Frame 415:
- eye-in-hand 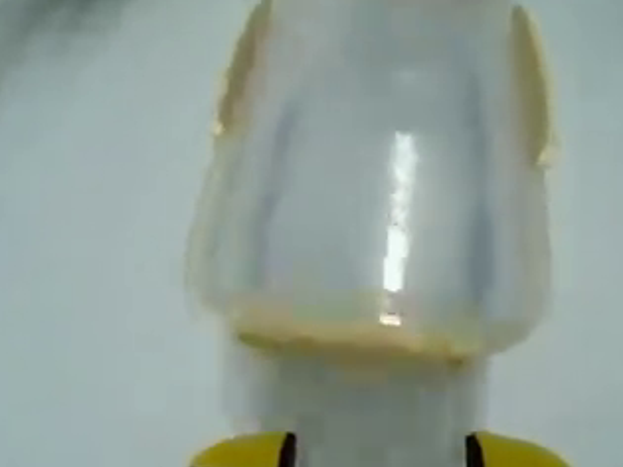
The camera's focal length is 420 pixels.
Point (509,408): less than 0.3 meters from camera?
yes
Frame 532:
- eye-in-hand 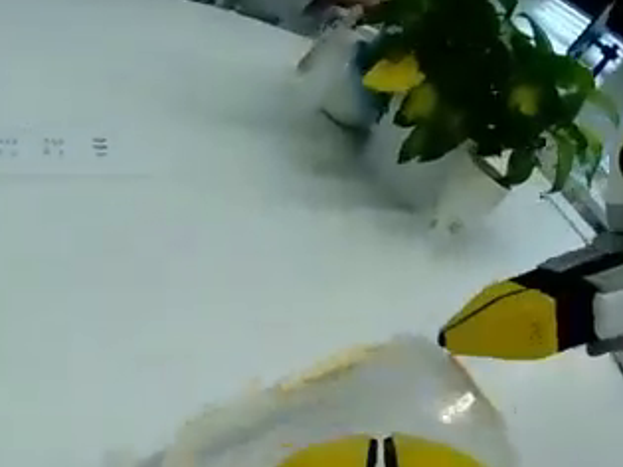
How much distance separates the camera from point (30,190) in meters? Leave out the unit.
0.252
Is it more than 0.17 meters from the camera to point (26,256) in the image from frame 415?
yes
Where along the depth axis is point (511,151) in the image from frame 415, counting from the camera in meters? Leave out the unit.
0.202
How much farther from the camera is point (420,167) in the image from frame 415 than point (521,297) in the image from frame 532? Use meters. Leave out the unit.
0.054
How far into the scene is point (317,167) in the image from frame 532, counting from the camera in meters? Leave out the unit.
0.495
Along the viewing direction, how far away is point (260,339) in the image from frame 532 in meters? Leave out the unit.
0.272
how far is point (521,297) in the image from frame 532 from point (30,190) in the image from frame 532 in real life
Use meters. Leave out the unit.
0.312
